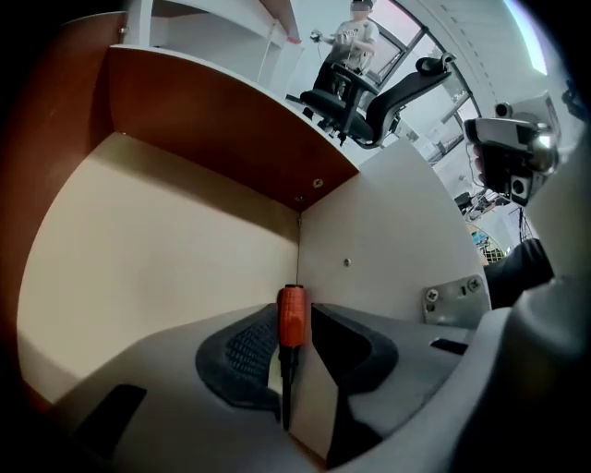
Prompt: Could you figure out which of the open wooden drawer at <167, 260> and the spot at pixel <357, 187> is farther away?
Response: the spot at pixel <357, 187>

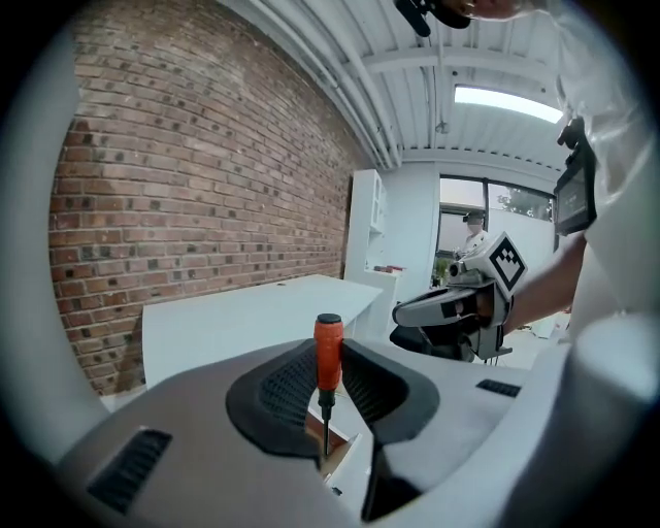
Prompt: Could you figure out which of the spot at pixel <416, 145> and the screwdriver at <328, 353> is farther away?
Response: the spot at pixel <416, 145>

